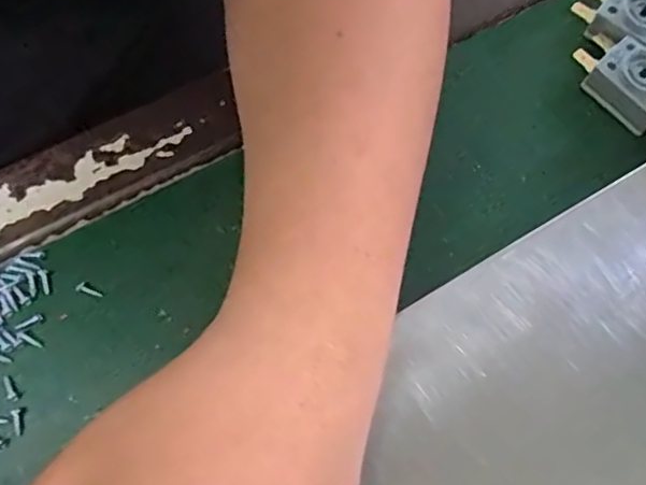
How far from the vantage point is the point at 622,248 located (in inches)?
9.40

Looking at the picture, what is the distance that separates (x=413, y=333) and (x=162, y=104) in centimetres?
14.8

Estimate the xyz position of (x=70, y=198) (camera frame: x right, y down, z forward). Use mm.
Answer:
(-103, -18, 271)

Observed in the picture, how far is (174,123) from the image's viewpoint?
282 mm

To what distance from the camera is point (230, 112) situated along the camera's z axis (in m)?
0.28

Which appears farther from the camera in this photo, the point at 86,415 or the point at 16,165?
the point at 16,165

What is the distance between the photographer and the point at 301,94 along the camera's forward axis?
0.722 ft

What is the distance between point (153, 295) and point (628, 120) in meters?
0.22

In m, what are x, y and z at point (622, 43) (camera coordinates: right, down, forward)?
(0.138, -0.091, 0.278)

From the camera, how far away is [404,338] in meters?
0.23

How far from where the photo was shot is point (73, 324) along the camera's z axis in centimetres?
25.4

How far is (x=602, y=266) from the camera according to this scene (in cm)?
23.6

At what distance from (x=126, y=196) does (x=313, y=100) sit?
102 millimetres

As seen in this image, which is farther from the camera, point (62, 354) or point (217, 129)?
point (217, 129)

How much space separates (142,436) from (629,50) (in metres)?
0.26

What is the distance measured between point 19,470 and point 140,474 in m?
0.11

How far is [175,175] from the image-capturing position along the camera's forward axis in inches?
10.84

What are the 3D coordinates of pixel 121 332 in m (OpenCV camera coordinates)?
(-0.078, 0.035, 0.254)

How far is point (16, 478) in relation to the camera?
0.24 metres

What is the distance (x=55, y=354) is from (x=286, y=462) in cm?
13.0

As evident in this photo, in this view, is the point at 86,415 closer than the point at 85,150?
Yes
